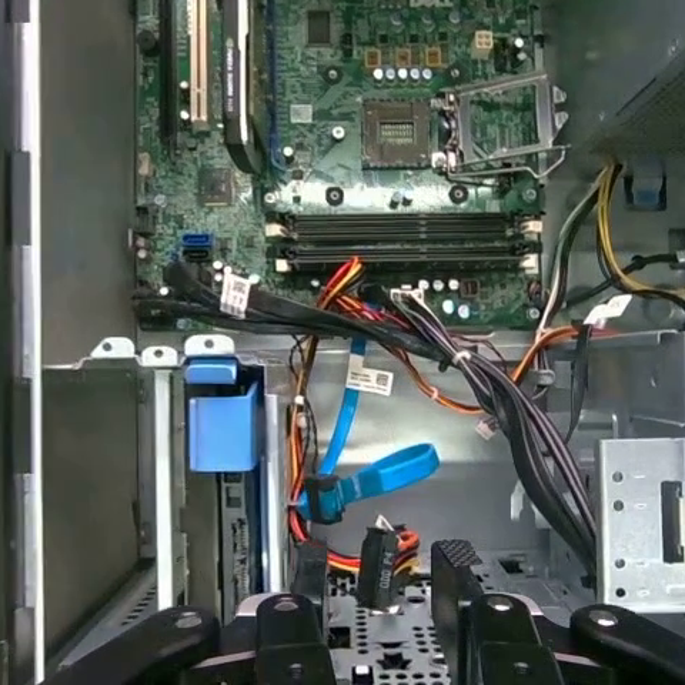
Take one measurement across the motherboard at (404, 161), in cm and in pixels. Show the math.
True size ~ 24.5 cm
Endpoints: (137, 157), (554, 164)
Apparent size = sqrt((554 - 137)**2 + (164 - 157)**2) = 417 px
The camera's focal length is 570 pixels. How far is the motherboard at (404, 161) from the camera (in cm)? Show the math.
Depth = focal length * true size / apparent size = 570 * 24.5 / 417 = 33.5 cm
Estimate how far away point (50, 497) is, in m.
0.237
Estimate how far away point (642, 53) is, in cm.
23.9
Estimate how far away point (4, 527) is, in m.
0.182
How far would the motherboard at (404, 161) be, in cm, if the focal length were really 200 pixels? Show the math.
Depth = focal length * true size / apparent size = 200 * 24.5 / 417 = 11.8 cm
